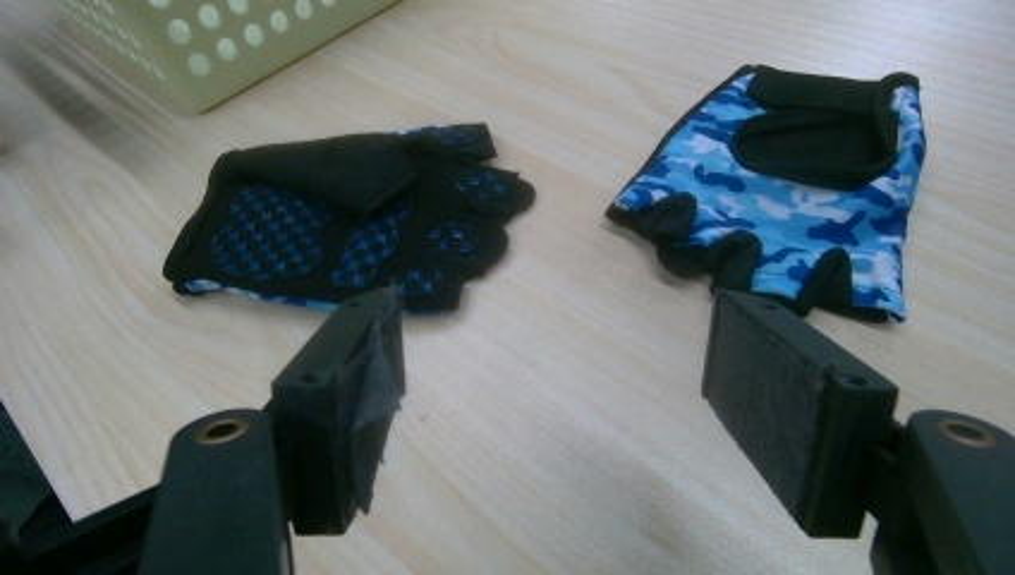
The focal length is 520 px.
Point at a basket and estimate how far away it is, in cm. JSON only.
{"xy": [216, 41], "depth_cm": 24.1}
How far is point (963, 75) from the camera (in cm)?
21.7
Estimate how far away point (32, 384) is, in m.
0.172
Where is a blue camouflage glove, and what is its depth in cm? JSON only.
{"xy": [786, 190], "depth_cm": 17.4}
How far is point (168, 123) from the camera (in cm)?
25.5
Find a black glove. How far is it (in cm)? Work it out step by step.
Location: (348, 221)
Opposite edges: (190, 219), (513, 219)
Span in pixels = 513 - 190 = 323 px
Actual span ~ 12.0 cm
Depth = focal length * actual span / span in pixels = 520 * 12.0 / 323 = 19.3 cm
